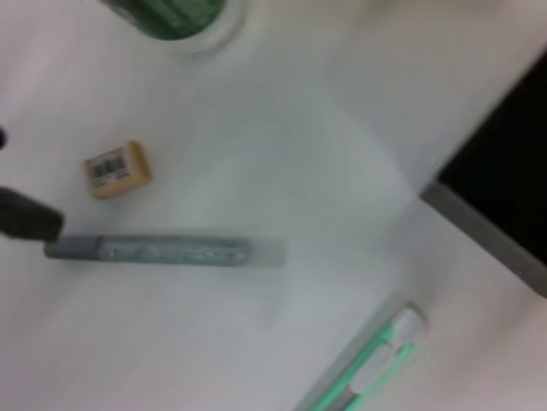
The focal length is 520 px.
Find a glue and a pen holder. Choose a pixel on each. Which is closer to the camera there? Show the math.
Glue: at (162, 251), depth ≈ 26.8 cm
Pen holder: at (504, 214), depth ≈ 14.7 cm
Depths: 14.7 < 26.8
Closer: pen holder
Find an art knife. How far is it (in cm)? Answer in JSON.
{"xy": [376, 364], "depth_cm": 24.6}
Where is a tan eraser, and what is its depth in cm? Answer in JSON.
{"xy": [118, 169], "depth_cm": 27.5}
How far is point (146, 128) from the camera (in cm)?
28.6
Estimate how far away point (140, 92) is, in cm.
28.7
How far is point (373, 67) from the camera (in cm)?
26.2
